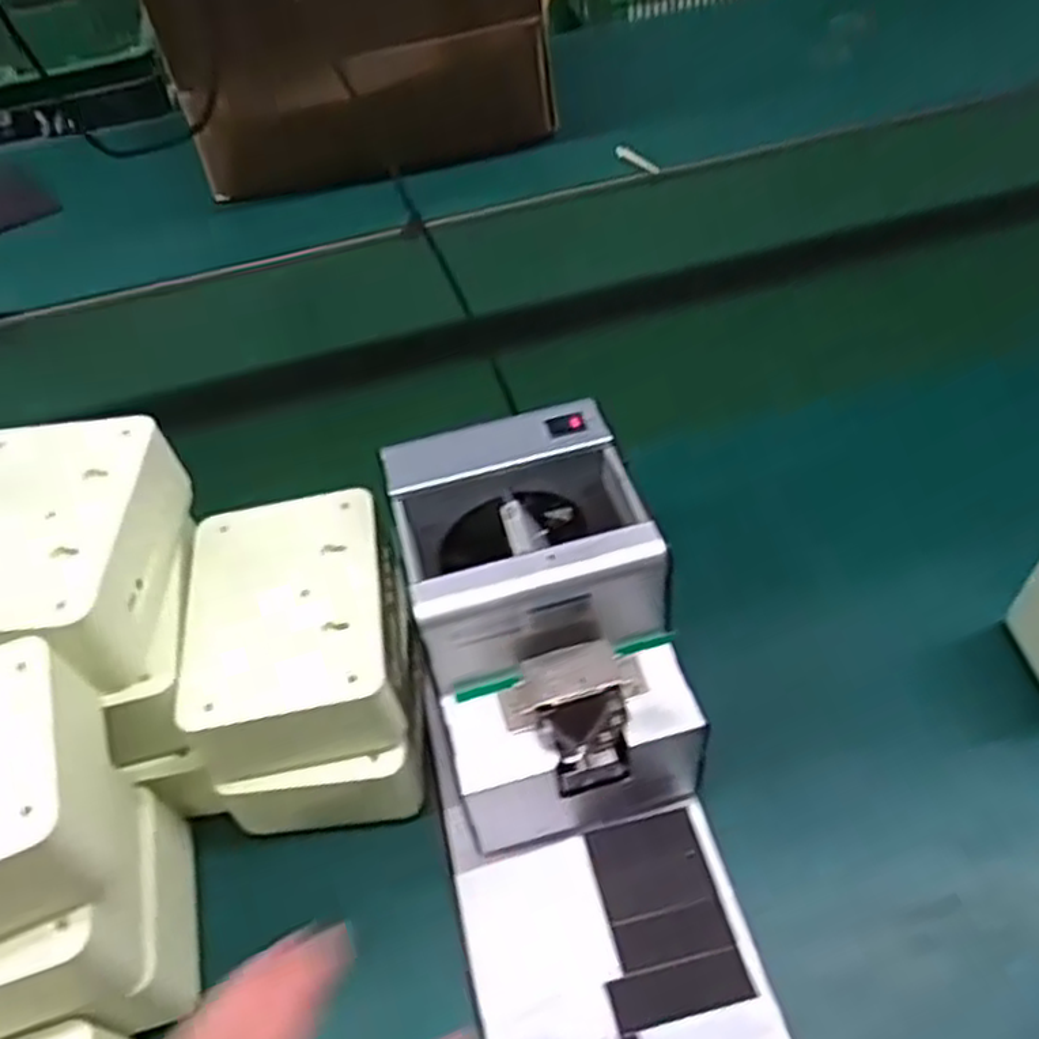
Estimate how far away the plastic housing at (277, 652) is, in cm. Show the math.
Opposite edges: (290, 500), (290, 769)
True size ~ 14.6 cm
Size in the image = 769 - 500 = 269 px
Focal length ~ 880 px
Depth = focal length * true size / size in the image = 880 * 14.6 / 269 = 47.8 cm
